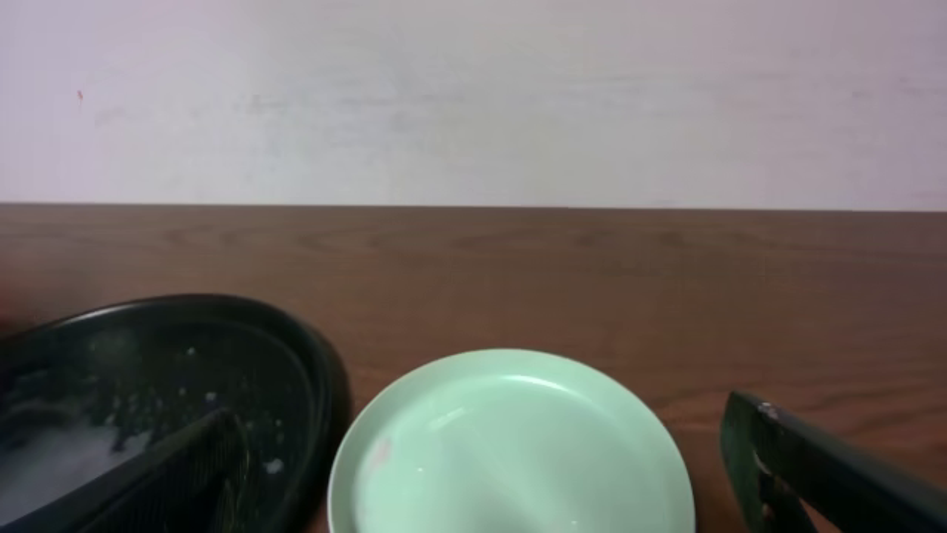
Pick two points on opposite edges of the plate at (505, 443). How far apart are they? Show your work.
Actual size ≈ 18.8 cm
Edge pixels: (344, 441), (672, 441)
Apparent size = 672 - 344 = 328 px
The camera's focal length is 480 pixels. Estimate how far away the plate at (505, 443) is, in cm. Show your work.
Distance = focal length × actual size / apparent size = 480 × 18.8 / 328 = 27.5 cm
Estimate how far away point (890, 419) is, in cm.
30.1
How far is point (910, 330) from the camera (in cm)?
37.3
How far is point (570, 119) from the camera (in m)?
0.563
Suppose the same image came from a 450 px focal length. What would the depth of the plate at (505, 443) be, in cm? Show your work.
Distance = focal length × actual size / apparent size = 450 × 18.8 / 328 = 25.8 cm
